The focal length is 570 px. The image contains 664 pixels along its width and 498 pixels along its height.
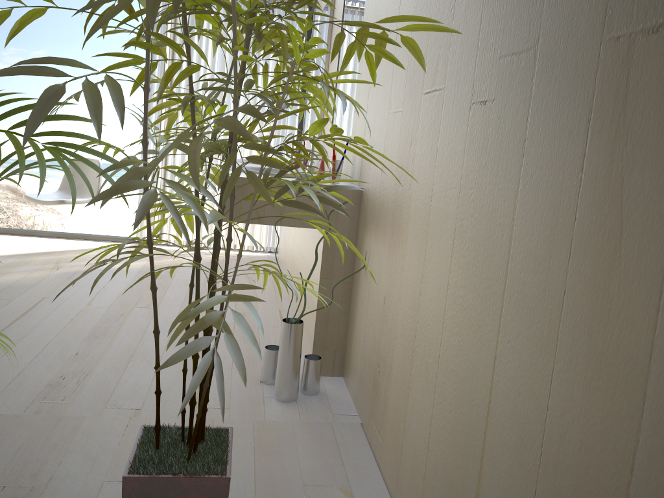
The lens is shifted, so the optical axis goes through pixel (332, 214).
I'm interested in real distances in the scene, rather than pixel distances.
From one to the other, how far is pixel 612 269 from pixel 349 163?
191 cm

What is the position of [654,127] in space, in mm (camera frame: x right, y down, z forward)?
(375, -101, 668)

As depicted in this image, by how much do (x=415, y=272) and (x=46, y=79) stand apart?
14.2 metres

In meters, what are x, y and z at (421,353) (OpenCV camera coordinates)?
(0.22, 0.34, 1.41)

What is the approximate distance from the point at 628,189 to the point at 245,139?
2.33ft

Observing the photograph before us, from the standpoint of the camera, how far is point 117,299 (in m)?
3.08

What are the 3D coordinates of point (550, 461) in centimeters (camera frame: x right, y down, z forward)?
(31, 35, 82)

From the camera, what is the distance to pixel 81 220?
46.7 ft

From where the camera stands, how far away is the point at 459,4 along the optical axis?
135 centimetres

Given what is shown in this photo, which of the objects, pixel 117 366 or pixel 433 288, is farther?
pixel 117 366

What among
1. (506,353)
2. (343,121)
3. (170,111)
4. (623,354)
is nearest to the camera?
(623,354)

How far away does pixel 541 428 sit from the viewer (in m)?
0.85

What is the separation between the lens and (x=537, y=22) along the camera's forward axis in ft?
3.17

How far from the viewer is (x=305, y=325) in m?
2.59

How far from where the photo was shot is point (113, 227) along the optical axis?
1450cm

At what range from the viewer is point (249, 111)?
787 mm

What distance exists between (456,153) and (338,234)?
1.14 feet

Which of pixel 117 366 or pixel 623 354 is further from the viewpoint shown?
pixel 117 366

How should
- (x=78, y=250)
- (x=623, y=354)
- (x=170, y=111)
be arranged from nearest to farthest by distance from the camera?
(x=623, y=354) → (x=170, y=111) → (x=78, y=250)

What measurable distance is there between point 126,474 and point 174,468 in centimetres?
9

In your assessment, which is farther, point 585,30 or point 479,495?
point 479,495

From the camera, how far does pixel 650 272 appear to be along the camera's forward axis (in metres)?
0.66

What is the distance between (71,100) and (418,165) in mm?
14070
